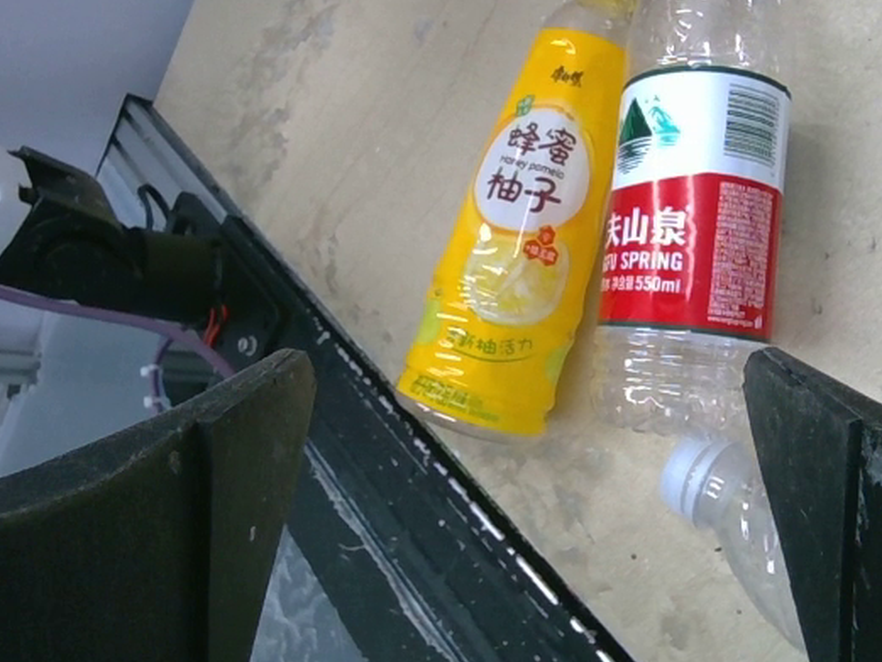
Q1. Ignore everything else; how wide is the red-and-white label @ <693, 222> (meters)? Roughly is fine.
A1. Roughly 0.06m.

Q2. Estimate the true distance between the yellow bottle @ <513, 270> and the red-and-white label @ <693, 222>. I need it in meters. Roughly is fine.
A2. About 0.08m, straight-line.

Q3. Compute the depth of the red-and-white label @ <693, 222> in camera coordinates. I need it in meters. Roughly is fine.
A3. 0.24m from the camera.

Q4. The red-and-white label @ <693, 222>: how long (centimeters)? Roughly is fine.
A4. 9cm end to end.

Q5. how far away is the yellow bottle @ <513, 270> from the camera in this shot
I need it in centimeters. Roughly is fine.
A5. The yellow bottle @ <513, 270> sits about 29cm away.

